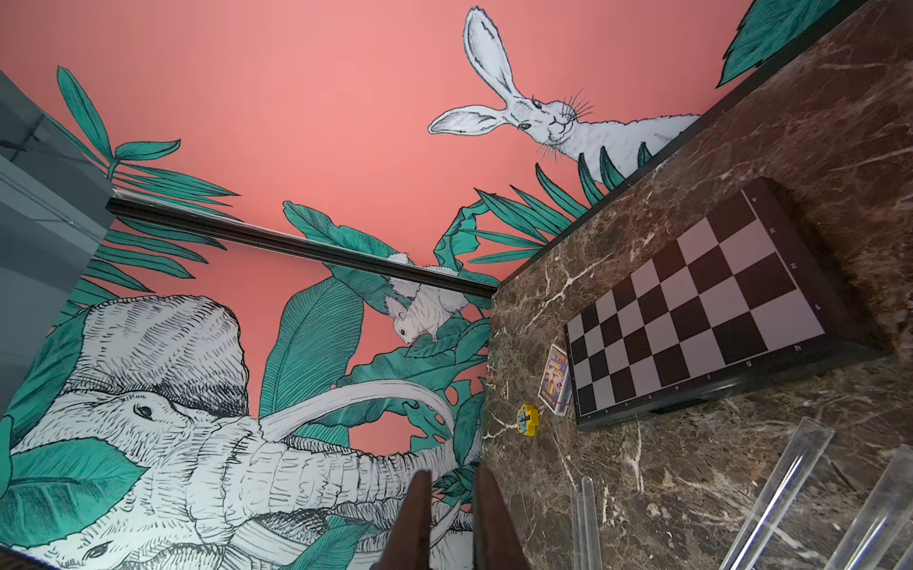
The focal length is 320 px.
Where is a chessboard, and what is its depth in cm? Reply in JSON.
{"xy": [730, 309], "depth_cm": 26.6}
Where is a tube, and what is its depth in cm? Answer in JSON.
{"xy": [813, 436], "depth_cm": 22.3}
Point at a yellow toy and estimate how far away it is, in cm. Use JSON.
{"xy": [528, 416], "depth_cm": 57.1}
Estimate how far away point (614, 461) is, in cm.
38.9
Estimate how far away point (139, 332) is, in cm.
68.7
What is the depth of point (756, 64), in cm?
33.0
